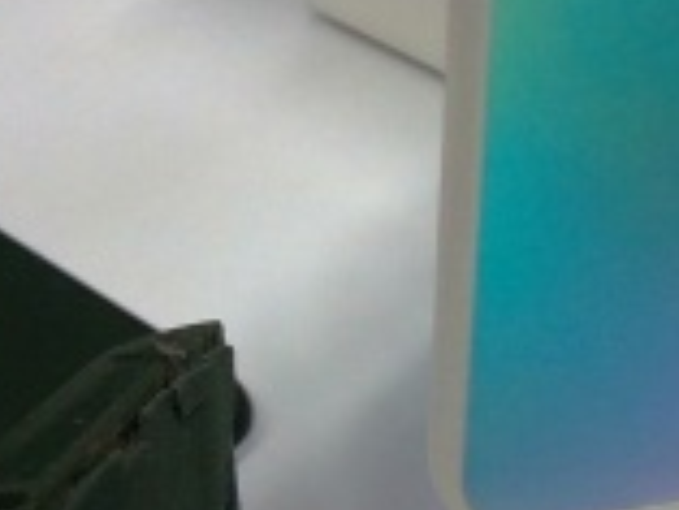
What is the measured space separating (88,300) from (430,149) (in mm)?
129

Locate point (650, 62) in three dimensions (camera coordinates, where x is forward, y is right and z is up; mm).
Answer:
(100, 34, 21)

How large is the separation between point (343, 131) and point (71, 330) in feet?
0.410

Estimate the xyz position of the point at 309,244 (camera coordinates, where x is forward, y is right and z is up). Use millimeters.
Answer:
(300, -8, 3)

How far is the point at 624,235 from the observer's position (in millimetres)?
108

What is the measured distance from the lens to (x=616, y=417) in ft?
0.385

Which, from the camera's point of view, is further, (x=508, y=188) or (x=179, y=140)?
(x=179, y=140)

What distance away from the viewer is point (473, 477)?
0.115 meters

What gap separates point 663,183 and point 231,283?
0.644 ft

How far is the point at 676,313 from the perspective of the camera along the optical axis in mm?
114

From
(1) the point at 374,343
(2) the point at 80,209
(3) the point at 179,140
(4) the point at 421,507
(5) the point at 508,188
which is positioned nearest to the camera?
(5) the point at 508,188

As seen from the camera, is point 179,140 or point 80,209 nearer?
point 80,209

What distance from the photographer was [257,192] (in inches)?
12.55

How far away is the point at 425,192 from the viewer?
31.8 cm

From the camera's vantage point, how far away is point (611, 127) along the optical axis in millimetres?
102

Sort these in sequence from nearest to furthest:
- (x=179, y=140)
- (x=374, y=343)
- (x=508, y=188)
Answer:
(x=508, y=188), (x=374, y=343), (x=179, y=140)

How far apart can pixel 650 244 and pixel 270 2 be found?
0.322 metres

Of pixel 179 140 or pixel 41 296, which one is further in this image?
pixel 179 140

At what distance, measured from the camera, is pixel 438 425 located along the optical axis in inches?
4.51

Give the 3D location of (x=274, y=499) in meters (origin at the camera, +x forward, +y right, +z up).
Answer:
(0.233, -0.016, -0.061)

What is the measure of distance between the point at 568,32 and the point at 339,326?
0.184 metres

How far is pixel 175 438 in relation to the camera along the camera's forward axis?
0.088 m
